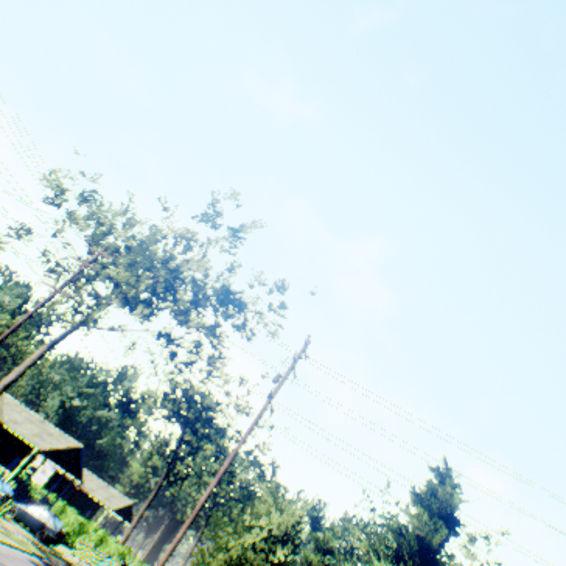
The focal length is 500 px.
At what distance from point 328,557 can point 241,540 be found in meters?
56.8

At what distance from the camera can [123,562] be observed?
58685mm

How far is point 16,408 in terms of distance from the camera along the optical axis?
182ft

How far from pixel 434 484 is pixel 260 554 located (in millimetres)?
30498

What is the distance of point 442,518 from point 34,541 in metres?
30.2

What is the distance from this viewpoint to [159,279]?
114 ft

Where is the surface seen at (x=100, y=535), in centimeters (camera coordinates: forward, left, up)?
(5953, 1750, -2506)

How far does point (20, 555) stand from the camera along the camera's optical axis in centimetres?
3038

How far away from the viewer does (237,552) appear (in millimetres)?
18619

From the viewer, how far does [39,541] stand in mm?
41963

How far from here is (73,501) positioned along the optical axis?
261ft

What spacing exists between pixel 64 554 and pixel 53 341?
2019cm

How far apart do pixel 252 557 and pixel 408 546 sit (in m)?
28.6

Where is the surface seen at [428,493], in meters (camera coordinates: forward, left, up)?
(43.11, -12.81, -17.23)

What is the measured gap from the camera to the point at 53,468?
2814 inches

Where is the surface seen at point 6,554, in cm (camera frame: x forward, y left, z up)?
(2797, 1226, -1221)

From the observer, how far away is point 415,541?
41910 millimetres
